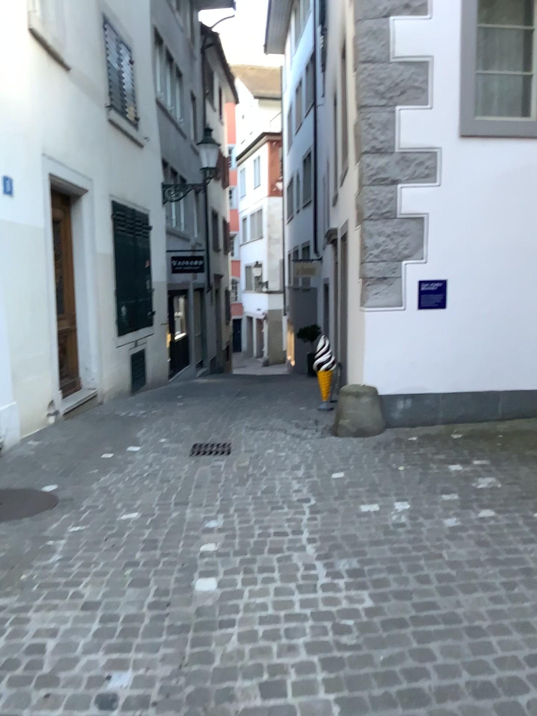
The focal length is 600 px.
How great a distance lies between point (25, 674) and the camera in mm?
2121

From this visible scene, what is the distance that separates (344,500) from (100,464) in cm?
217

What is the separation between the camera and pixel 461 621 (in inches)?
91.7

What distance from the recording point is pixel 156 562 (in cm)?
304

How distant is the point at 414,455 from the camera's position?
4.85 m

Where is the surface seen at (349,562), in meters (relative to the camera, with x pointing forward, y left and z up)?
(2.91, -0.40, -1.04)

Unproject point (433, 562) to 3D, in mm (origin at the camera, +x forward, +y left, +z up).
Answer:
(2852, -796, -1015)

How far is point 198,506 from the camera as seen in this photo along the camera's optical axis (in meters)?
3.88

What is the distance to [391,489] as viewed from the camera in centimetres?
399

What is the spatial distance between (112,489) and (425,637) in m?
2.66

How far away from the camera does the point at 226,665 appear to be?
2.13 metres

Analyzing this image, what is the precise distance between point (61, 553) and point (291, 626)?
1.43m

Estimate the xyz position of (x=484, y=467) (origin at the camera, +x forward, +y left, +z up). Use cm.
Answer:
(441, -160, -87)

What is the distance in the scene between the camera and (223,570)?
2910 mm

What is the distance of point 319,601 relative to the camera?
8.40 ft
